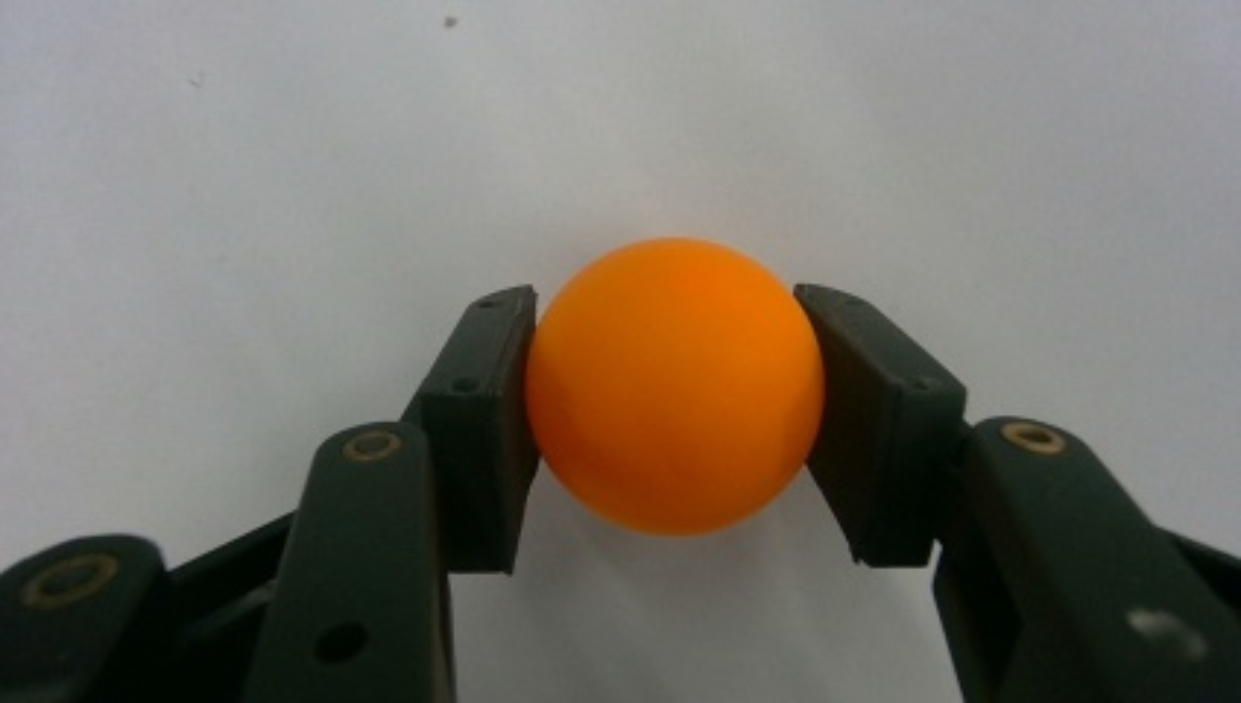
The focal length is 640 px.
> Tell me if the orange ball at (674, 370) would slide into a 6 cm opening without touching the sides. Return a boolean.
True
